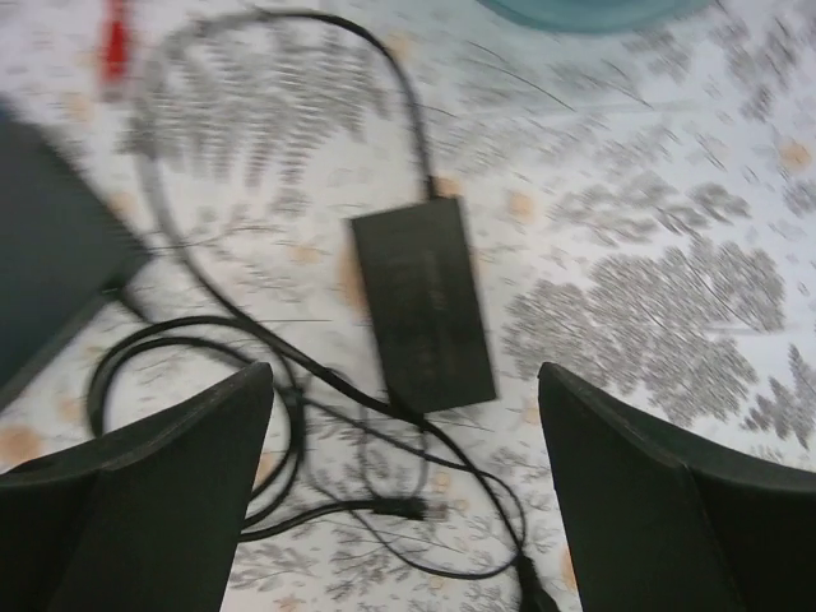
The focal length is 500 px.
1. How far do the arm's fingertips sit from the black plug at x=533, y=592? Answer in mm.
Approximately 230 millimetres.
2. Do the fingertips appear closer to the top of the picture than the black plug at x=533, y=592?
Yes.
